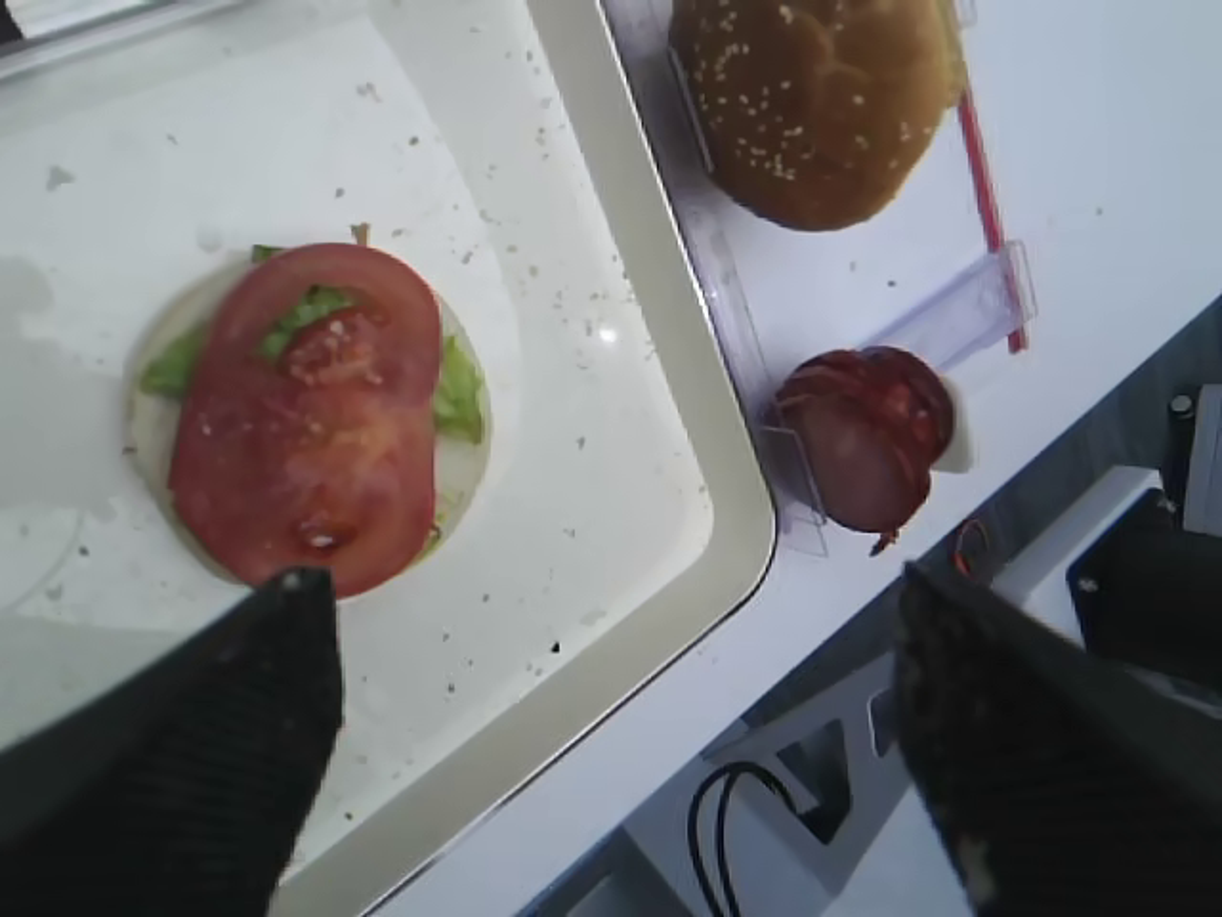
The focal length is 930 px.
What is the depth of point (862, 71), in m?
0.249
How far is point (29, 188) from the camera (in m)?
0.222
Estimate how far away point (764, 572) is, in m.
0.334
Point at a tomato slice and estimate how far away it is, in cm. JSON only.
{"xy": [302, 449], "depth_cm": 23.4}
